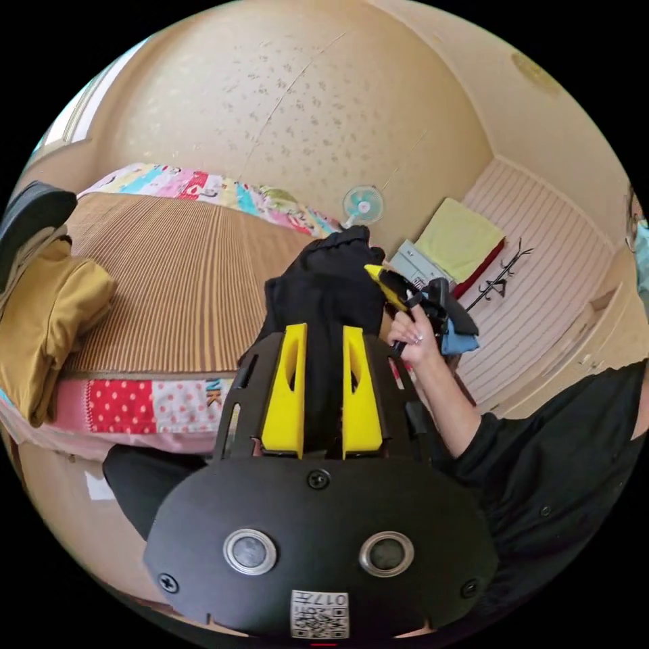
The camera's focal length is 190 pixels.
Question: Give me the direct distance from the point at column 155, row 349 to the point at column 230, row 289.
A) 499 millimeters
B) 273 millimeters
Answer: B) 273 millimeters

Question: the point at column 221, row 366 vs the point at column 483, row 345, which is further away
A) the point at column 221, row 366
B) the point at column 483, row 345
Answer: B) the point at column 483, row 345

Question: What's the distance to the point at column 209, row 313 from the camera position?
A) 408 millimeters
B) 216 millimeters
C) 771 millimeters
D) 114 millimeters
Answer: A) 408 millimeters

